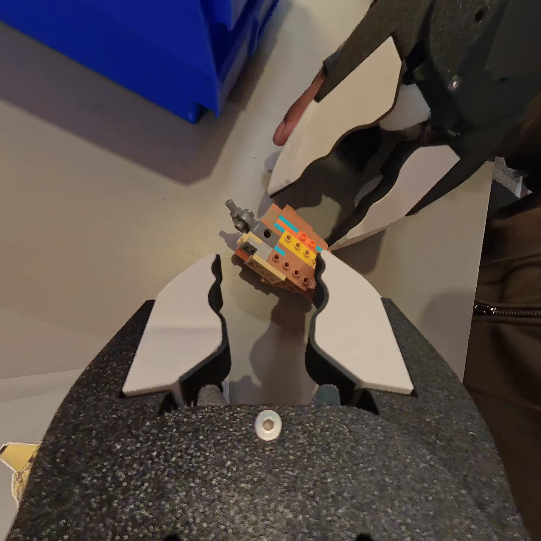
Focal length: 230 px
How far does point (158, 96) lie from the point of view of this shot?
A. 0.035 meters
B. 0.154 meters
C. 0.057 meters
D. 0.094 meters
B. 0.154 meters
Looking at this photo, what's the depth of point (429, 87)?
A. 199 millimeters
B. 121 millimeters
B. 121 millimeters
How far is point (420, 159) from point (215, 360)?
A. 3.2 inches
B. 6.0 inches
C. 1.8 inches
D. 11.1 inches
B. 6.0 inches
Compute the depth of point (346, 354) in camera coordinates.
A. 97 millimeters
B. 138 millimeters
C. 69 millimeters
C. 69 millimeters
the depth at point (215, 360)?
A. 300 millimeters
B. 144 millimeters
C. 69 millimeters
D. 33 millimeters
C. 69 millimeters
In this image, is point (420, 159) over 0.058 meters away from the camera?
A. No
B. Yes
B. Yes
